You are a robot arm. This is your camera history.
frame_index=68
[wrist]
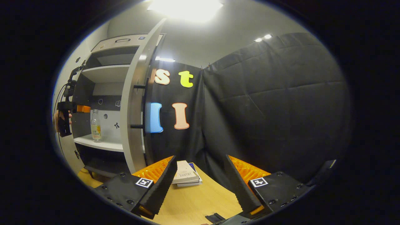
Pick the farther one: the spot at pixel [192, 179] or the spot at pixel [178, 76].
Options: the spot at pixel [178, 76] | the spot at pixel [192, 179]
the spot at pixel [178, 76]
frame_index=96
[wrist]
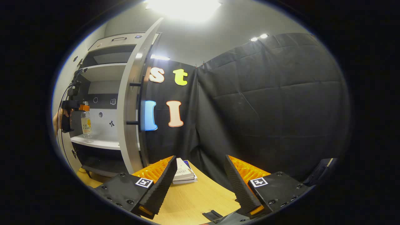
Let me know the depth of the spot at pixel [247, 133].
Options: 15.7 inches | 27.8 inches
27.8 inches
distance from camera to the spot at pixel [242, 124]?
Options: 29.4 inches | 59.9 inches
29.4 inches
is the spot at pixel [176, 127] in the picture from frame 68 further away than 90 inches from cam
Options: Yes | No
No
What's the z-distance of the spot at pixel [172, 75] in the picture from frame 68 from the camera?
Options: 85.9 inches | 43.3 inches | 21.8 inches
43.3 inches
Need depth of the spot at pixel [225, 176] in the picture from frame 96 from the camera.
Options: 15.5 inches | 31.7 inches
31.7 inches
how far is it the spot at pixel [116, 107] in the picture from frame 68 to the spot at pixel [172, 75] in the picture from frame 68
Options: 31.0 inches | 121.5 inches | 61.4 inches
31.0 inches
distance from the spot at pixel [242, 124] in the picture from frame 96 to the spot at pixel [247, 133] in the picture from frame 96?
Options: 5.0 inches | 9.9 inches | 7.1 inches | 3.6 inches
3.6 inches
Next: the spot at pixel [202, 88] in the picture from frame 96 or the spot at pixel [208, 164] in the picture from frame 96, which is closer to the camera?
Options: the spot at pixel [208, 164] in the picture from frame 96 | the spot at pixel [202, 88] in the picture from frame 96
the spot at pixel [208, 164] in the picture from frame 96
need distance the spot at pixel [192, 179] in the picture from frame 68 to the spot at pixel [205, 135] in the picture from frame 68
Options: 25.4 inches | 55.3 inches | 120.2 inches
25.4 inches
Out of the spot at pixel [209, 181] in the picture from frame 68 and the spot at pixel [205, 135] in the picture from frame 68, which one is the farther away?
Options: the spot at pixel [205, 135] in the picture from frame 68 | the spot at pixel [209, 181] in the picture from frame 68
the spot at pixel [205, 135] in the picture from frame 68
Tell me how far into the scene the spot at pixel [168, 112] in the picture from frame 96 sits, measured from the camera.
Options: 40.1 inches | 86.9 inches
40.1 inches
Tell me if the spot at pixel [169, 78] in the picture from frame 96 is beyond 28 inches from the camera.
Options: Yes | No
Yes
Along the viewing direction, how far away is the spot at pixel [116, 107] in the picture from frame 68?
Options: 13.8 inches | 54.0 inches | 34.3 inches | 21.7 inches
21.7 inches
